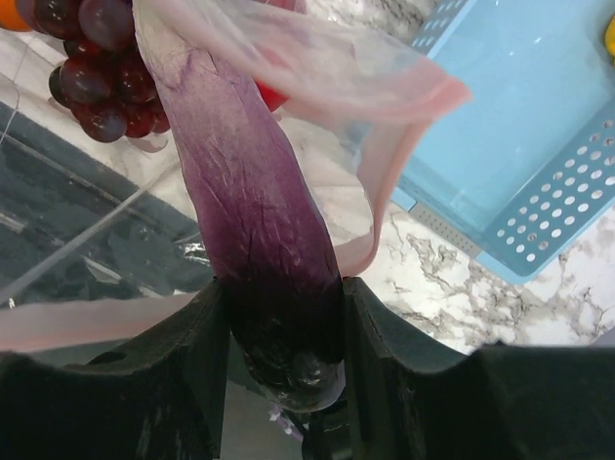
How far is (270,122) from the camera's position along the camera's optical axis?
0.357 ft

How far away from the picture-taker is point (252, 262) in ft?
0.377

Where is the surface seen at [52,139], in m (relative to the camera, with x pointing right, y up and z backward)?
(-0.218, 0.077, -0.325)

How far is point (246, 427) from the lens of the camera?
19.96 inches

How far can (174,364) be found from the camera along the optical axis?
0.076 m

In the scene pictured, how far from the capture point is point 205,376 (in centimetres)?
9.7

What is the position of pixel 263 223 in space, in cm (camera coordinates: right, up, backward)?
(-1.3, 0.2, -11.0)

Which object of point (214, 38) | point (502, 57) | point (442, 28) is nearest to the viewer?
point (214, 38)

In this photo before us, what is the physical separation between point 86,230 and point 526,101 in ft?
1.413

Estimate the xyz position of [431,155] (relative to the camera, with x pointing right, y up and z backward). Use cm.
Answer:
(11.9, 7.1, -36.4)

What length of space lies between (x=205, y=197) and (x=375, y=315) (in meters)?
0.057

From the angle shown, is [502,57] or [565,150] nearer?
[502,57]

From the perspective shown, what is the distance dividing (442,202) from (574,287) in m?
0.230

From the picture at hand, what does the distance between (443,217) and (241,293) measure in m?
0.230

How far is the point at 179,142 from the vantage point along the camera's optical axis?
0.107 metres

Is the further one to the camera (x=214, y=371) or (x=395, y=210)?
(x=395, y=210)

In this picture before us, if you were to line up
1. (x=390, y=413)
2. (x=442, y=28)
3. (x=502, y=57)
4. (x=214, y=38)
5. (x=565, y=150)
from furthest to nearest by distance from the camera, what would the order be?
1. (x=565, y=150)
2. (x=502, y=57)
3. (x=442, y=28)
4. (x=214, y=38)
5. (x=390, y=413)

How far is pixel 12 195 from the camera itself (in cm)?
34.1

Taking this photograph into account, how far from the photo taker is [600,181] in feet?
1.078

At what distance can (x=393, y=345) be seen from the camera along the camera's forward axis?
0.078 metres

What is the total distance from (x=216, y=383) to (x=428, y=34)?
0.928ft

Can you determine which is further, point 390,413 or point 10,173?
point 10,173

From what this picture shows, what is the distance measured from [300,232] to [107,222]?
12.26 inches
